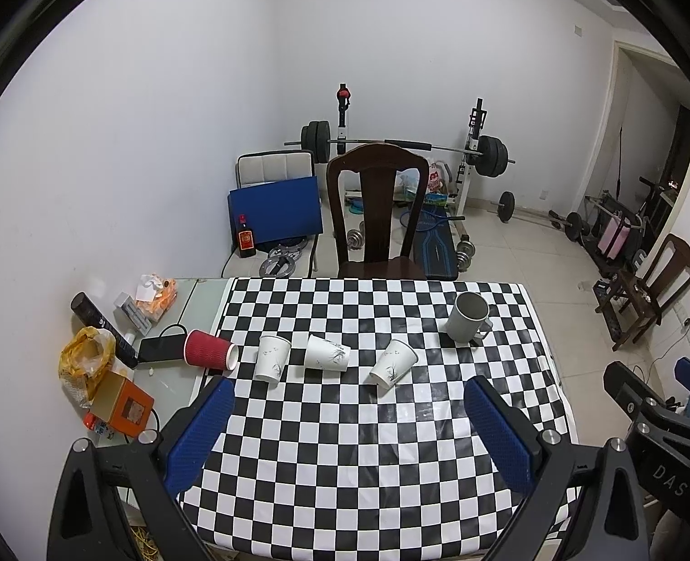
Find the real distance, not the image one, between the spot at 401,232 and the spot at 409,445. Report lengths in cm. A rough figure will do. 171 centimeters
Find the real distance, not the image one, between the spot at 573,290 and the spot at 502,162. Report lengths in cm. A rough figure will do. 120 centimeters
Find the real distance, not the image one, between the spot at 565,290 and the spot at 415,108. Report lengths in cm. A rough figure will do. 187 centimeters
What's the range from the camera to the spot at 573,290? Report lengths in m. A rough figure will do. 1.75 meters
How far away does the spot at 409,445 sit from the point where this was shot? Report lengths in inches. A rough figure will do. 18 inches
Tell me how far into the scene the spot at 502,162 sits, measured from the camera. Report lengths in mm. 1661 millimeters
